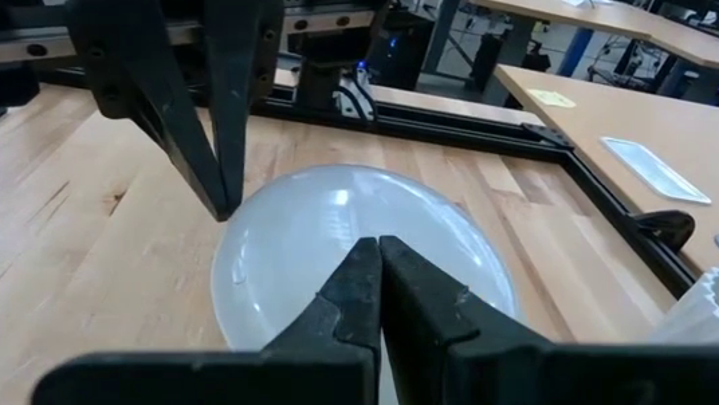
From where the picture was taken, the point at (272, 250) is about 5.9 in away.
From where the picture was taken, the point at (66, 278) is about 11.5 in away.
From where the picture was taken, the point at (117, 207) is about 14.2 in away.
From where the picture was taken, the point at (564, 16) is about 68.8 in away.
